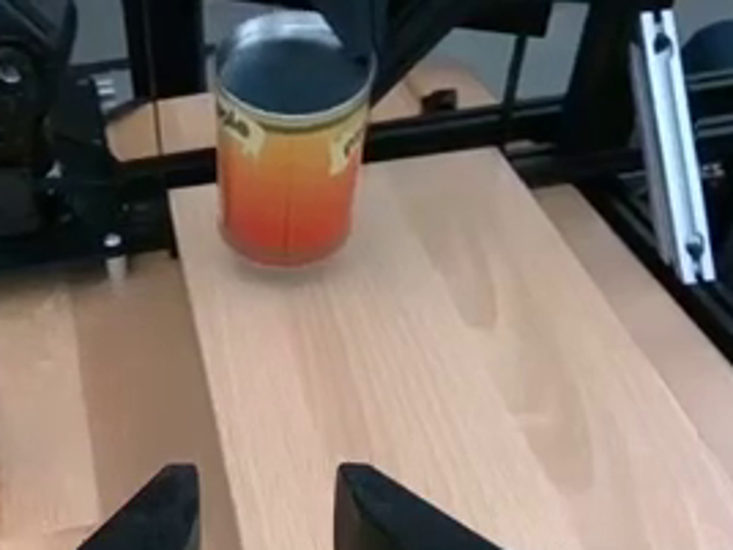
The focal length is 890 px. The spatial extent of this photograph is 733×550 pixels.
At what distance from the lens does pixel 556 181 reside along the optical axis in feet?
2.021

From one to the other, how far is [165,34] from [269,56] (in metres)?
0.459

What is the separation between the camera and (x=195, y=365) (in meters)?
0.461

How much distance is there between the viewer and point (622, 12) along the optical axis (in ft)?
1.803

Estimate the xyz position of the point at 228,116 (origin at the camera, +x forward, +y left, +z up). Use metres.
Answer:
(0.372, 0.059, 0.066)

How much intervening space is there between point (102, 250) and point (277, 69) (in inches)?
6.88

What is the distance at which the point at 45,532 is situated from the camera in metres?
0.373

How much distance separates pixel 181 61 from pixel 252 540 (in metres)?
0.586

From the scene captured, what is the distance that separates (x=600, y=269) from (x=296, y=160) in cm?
24.6

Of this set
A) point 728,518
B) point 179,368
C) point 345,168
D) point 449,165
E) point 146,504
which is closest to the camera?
point 146,504

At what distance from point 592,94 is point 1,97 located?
1.153 ft

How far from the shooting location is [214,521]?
38.8cm

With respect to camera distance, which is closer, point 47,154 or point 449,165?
point 47,154

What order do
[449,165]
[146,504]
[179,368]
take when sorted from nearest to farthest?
[146,504]
[179,368]
[449,165]

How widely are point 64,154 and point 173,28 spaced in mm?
301

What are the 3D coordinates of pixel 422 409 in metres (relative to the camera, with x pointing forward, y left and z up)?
(0.394, -0.022, -0.058)

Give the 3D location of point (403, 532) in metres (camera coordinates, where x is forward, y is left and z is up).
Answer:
(0.085, -0.003, -0.025)

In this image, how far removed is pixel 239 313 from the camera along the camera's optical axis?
0.429 metres

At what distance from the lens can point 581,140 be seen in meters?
0.605

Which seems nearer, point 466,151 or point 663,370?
point 663,370

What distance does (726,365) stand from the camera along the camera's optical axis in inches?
19.74

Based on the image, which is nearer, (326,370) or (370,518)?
(370,518)

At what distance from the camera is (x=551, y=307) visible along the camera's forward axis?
1.476ft
